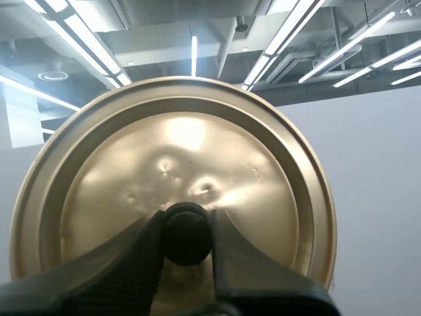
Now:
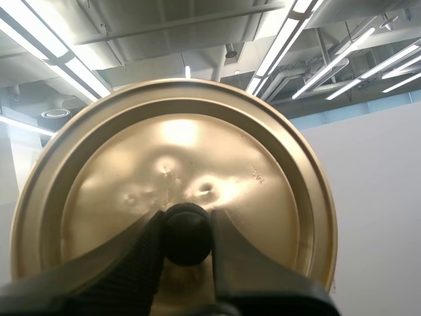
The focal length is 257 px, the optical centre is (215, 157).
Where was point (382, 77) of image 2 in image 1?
[393, 68]
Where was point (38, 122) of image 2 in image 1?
[35, 84]
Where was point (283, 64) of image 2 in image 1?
[293, 45]
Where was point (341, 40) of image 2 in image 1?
[356, 24]
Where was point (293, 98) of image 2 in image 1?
[299, 82]
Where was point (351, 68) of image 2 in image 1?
[362, 55]
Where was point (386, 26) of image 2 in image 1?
[407, 11]
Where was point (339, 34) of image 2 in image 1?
[356, 17]
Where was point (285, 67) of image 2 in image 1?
[295, 48]
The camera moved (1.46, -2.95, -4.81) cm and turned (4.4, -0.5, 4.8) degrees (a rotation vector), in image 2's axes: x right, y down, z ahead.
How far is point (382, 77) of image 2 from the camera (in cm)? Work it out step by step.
Same point in image 1: (393, 68)
Lens distortion: small
Without the rotation = (393, 68) rotated by (-4.4, 0.5, -4.8) degrees = (385, 75)
Disparity in x = 385 - 382 = 3 px, too small to triangulate
Estimated depth: about 472.2 cm
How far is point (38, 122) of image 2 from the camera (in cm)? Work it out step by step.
Same point in image 1: (35, 84)
Lens distortion: small
Without the rotation = (35, 84) rotated by (-4.4, 0.5, -4.8) degrees = (37, 120)
Disparity in y = 120 - 122 = -2 px, too small to triangulate
Estimated depth: about 377.0 cm
